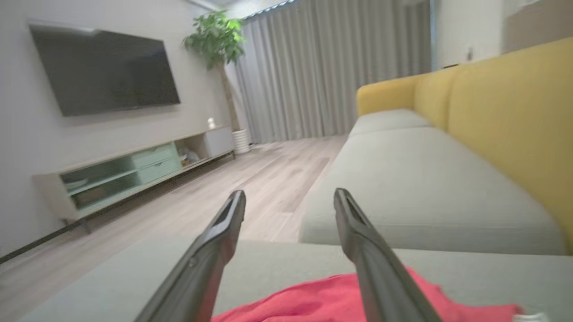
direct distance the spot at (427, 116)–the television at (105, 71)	2.725 m
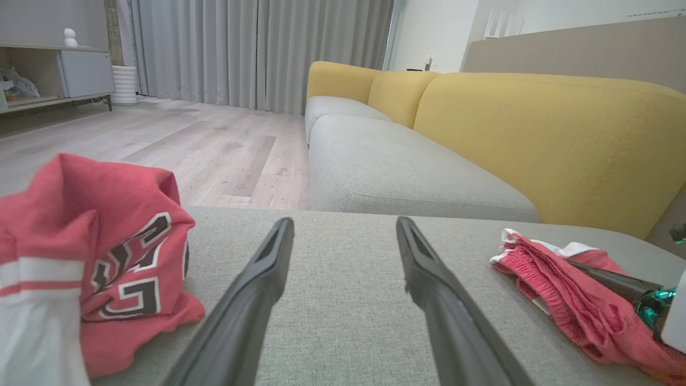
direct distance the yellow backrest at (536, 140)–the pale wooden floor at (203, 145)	1.795 m
